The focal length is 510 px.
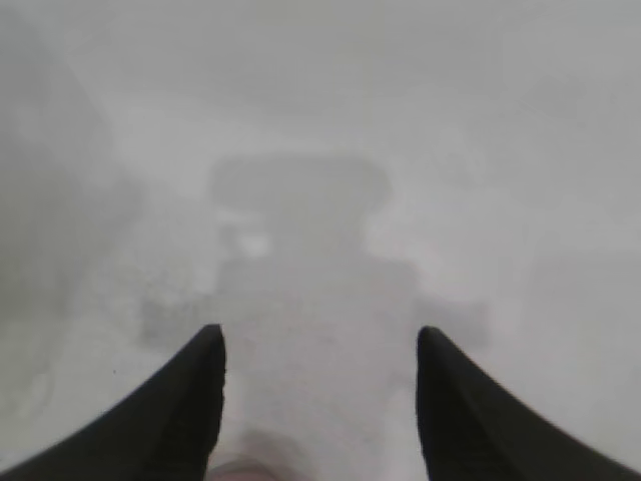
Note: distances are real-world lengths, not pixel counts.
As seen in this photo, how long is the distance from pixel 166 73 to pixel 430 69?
133 millimetres

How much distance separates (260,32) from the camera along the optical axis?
261 millimetres

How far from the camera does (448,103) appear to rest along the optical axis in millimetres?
263

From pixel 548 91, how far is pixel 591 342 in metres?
0.129

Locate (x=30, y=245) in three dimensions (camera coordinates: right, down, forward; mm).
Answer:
(-144, 7, 255)

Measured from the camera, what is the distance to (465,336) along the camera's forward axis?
0.852 ft

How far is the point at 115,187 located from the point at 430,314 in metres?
0.170

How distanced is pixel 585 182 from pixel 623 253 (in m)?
0.040

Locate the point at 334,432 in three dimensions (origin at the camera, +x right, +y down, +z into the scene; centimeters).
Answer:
(0.5, 10.0, 25.6)

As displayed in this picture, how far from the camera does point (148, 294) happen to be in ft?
0.840

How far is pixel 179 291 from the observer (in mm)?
256

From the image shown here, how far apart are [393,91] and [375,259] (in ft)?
0.282

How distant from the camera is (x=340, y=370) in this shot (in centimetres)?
25.7

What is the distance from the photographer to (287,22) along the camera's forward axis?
0.859 ft

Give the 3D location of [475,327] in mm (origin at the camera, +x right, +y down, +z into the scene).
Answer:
(76, 49, 260)

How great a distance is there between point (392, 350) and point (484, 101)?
135 millimetres

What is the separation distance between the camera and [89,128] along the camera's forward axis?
258 mm

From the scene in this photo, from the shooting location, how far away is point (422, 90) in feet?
0.864
